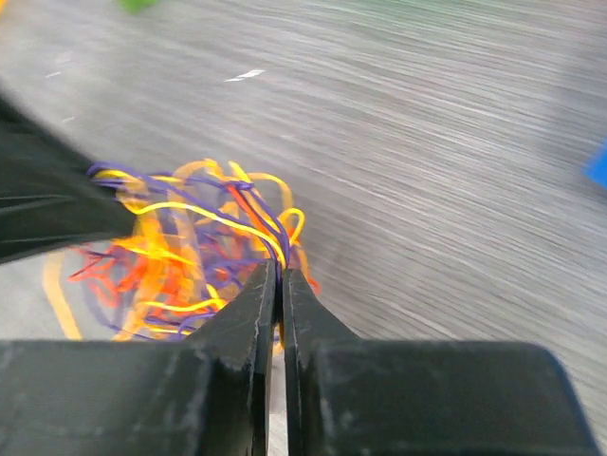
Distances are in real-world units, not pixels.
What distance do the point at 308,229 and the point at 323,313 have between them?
146 millimetres

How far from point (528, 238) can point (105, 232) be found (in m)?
0.206

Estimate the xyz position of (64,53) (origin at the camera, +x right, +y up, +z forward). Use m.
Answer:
(-0.211, 0.154, 0.352)

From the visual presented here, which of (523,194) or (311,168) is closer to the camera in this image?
(523,194)

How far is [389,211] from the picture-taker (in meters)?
0.233

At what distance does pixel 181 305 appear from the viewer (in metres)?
0.196

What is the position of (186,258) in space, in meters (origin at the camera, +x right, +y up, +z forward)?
(-0.057, -0.015, 0.197)

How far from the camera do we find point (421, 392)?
33 mm

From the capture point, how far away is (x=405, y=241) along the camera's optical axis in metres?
0.226

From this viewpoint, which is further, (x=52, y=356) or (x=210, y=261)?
(x=210, y=261)

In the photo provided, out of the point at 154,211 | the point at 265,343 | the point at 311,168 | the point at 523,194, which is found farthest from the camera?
the point at 311,168

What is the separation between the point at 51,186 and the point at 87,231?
2.6 centimetres

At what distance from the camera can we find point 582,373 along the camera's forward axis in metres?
0.188

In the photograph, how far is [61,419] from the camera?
30mm

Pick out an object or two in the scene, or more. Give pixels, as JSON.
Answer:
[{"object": "cables", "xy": [186, 247]}]

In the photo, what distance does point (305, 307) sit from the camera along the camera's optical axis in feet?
0.334

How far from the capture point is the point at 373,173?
9.51 inches

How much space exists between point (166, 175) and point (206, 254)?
113mm
